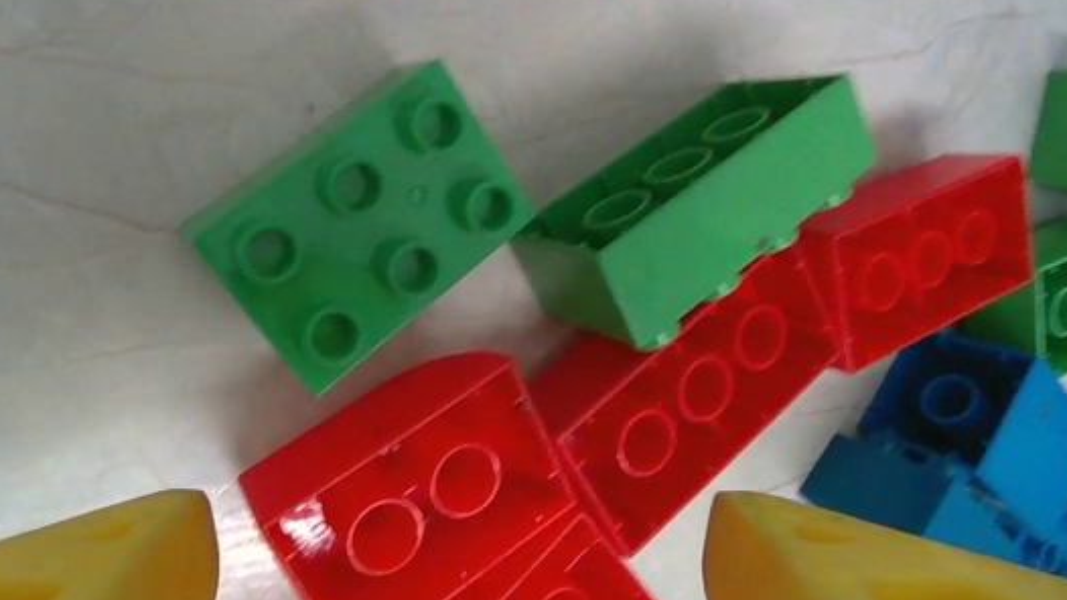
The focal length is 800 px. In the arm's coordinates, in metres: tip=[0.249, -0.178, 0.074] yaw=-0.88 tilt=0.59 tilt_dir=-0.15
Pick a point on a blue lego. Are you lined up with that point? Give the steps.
Blue lego: pixel (986, 404)
Spot straight below the gripper: (355, 440)
Gap right in the picture: about 0.153 m
Gap up in the picture: about -0.013 m (measured parallel to the ground, though from here the point appears above the landing spot)
Picture right, in the arm's axes = (cos(yaw), sin(yaw)) = (cos(-0.88), sin(-0.88)) = (0.637, -0.771)
Picture up, in the arm's axes = (-sin(yaw), cos(yaw)) = (0.771, 0.637)
Move = gap right * picture right + gap up * picture up = 0.153 * (0.637, -0.771) + (-0.013) * (0.771, 0.637) = (0.087, -0.126) m
Target = tip + move = (0.249, -0.178) + (0.087, -0.126) = (0.336, -0.304) m
Length of the move = sqrt(0.087^2 + (-0.126)^2) = 0.153 m
Lined up (within 0.02 m)? 0.153 >= 0.02, so no
